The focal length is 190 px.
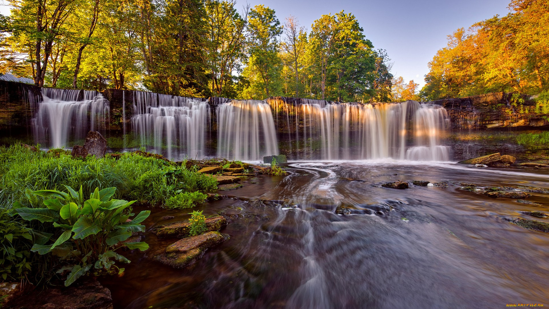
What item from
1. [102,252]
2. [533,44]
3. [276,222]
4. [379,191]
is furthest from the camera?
[533,44]

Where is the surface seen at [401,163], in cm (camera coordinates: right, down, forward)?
(1009, 74, 1489)

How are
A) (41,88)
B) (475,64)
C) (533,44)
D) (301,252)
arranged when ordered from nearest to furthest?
(301,252), (41,88), (533,44), (475,64)

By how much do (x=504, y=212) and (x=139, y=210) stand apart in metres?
7.96

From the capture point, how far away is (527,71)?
744 inches

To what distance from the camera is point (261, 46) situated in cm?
2327

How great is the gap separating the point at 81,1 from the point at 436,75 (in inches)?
1852

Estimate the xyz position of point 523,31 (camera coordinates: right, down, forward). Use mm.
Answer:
(23952, -11887, 18078)

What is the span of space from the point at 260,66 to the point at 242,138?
1377 centimetres

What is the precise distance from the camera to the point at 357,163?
49.8 ft

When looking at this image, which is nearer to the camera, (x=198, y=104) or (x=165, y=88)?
(x=198, y=104)

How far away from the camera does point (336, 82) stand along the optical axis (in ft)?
94.0

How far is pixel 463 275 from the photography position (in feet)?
7.73

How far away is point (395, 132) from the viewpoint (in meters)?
17.8

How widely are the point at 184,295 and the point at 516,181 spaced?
12.4 metres

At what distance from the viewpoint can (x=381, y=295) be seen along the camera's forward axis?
81.7 inches

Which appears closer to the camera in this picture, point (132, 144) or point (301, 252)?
point (301, 252)

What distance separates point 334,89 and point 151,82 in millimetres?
23645

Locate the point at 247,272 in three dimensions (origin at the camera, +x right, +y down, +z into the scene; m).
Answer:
(-0.34, 1.48, 2.36)

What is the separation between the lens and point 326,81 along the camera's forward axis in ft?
96.0

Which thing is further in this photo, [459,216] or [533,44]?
[533,44]

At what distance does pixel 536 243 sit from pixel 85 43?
25.2m

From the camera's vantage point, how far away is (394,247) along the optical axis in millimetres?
2998
